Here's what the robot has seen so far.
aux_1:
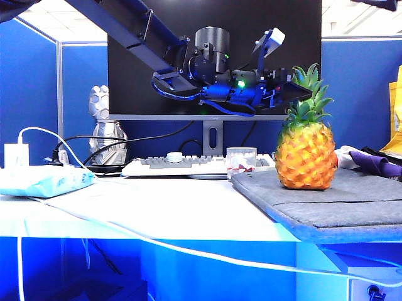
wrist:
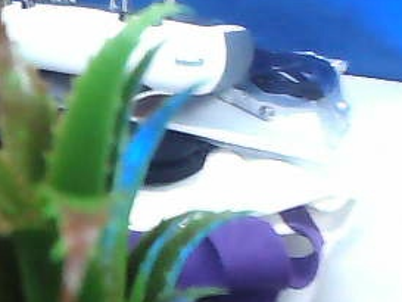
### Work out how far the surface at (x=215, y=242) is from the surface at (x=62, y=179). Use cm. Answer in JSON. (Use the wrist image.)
{"value_cm": 23.1}

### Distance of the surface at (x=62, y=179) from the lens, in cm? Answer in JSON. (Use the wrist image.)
{"value_cm": 9.5}

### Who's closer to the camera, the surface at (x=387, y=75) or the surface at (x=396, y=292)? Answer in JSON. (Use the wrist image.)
{"value": "surface at (x=396, y=292)"}

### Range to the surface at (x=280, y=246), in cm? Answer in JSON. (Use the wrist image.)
{"value_cm": 33.1}

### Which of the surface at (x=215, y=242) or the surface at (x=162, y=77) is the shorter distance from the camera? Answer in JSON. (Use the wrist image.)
{"value": "surface at (x=215, y=242)"}

